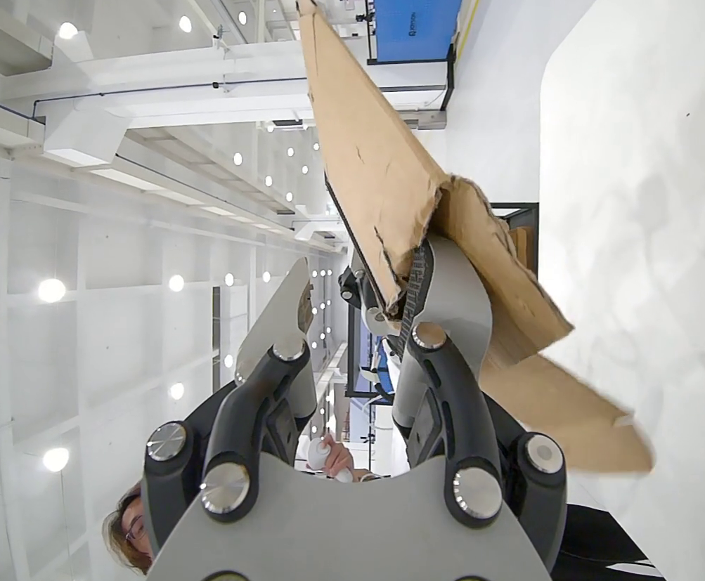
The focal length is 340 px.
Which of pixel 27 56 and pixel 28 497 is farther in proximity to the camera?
pixel 28 497

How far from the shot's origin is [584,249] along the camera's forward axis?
404 mm

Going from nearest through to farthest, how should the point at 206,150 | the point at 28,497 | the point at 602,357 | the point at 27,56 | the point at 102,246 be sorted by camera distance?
the point at 602,357 → the point at 27,56 → the point at 28,497 → the point at 102,246 → the point at 206,150

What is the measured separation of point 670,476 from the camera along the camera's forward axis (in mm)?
275

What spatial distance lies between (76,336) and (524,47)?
4.330m

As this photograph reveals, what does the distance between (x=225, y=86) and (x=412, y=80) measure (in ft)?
8.233

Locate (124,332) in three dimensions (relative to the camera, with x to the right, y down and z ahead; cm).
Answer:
(-238.6, 43.9, 356.0)

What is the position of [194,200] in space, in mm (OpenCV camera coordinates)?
(-1962, -1077, 4045)

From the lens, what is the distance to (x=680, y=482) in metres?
0.263

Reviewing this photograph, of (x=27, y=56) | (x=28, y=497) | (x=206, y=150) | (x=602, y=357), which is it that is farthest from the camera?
(x=206, y=150)

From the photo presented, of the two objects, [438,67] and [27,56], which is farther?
[438,67]

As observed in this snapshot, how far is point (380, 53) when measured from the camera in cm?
392.0

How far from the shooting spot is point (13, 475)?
2.625 meters

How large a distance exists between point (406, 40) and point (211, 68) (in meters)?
2.365

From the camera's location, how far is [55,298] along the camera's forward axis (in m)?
2.914

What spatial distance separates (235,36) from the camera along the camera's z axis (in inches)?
157.76

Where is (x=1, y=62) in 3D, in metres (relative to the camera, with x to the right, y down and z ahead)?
(-2.776, -1.769, 2.335)

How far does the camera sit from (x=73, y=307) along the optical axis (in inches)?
120.71

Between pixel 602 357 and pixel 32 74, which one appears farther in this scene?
pixel 32 74

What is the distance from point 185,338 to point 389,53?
442.6cm

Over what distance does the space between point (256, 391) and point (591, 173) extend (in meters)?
0.464

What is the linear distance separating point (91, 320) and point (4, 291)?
2.560ft

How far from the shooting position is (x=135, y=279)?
12.002ft
